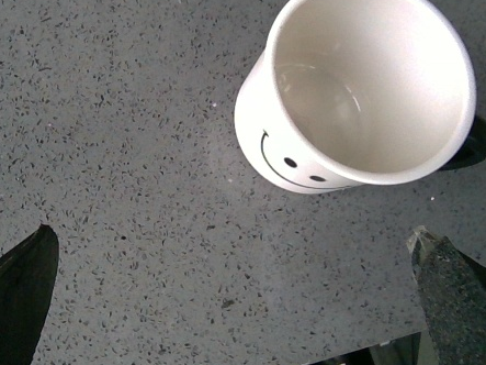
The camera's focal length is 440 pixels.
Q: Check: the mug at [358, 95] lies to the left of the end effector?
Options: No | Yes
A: No
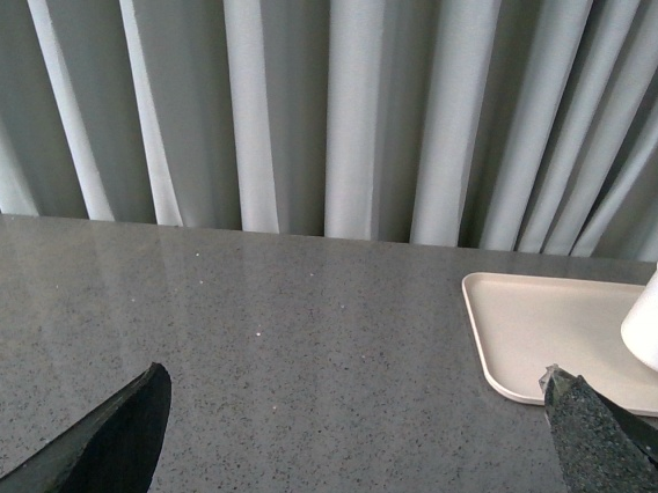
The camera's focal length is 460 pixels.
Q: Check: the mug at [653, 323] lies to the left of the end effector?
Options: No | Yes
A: No
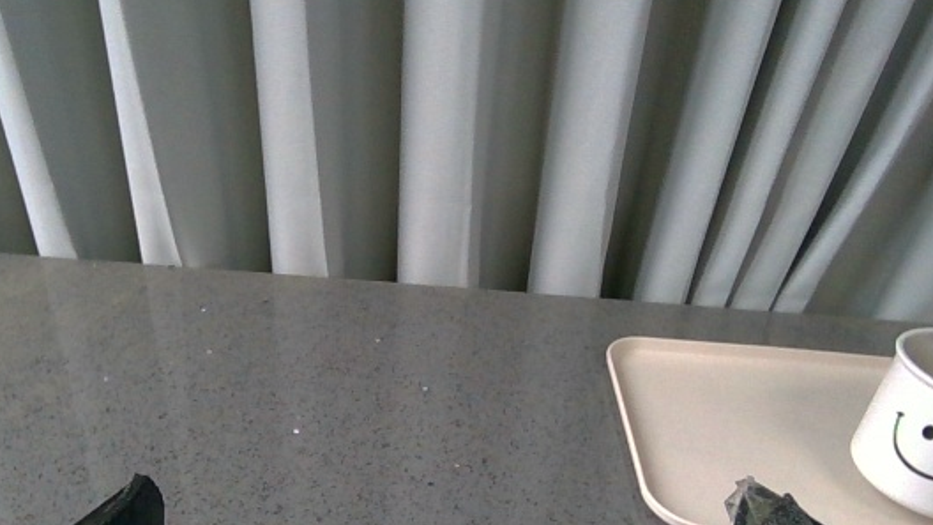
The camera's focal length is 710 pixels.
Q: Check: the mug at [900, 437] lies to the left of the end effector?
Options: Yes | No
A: No
